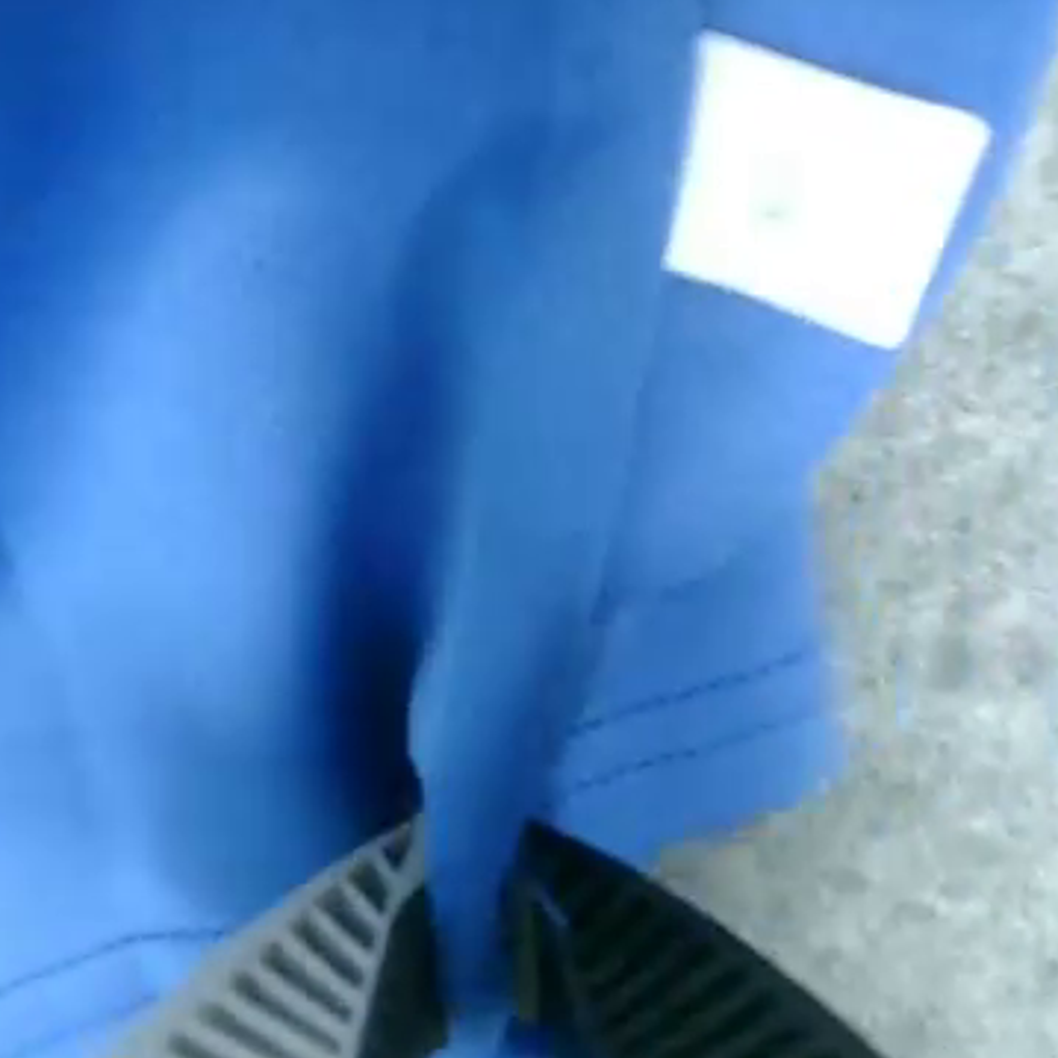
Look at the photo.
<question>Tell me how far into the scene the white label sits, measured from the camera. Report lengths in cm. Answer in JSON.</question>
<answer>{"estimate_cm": 14.5}</answer>
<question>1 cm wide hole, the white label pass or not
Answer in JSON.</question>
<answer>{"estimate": false}</answer>
